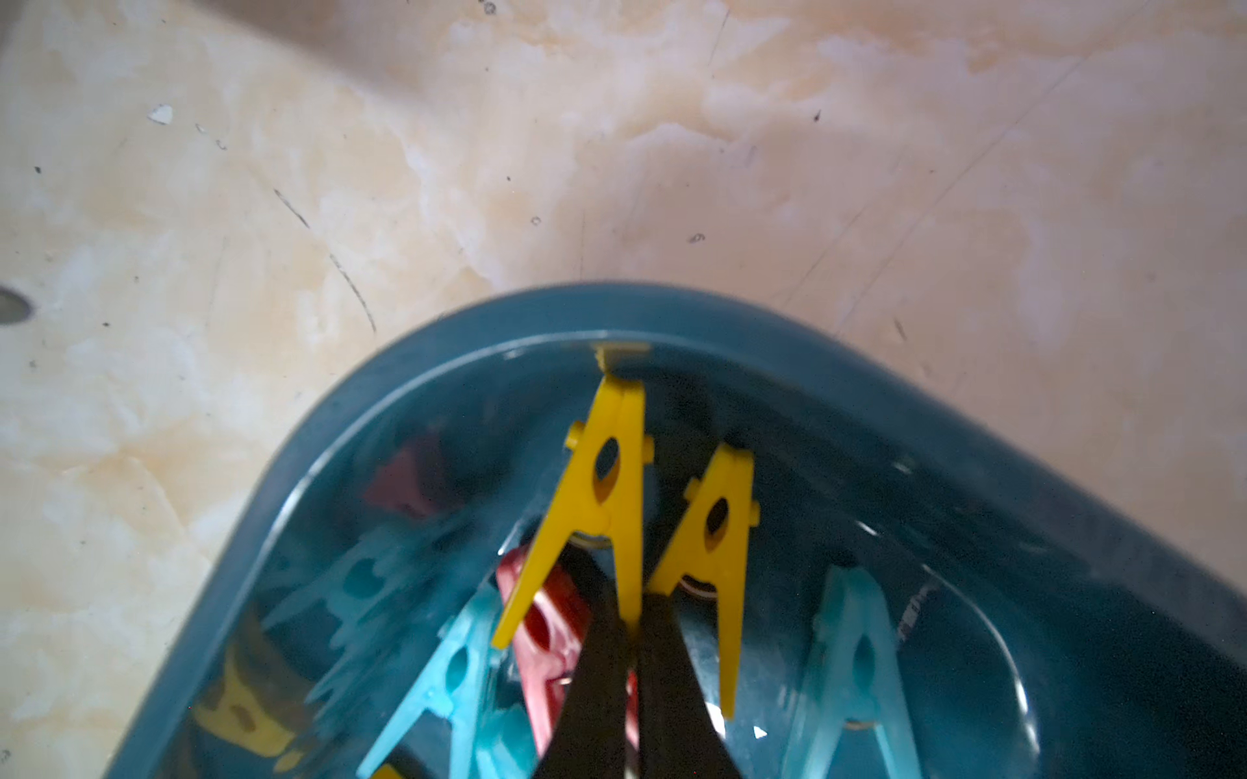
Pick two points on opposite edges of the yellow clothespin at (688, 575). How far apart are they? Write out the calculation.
True size ≈ 1.9 cm
Opposite edges: (654, 571), (744, 583)
Size in the image = √((744 - 654)² + (583 - 571)²) = 91 px
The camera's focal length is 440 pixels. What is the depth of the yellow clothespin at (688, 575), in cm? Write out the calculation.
Distance from the camera = focal length · true size / size in the image = 440 · 1.9 / 91 = 9.2 cm
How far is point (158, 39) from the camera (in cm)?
12.5
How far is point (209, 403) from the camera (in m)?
0.13
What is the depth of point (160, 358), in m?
0.13
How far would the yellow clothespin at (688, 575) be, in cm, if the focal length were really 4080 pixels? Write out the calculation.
Distance from the camera = focal length · true size / size in the image = 4080 · 1.9 / 91 = 85.2 cm
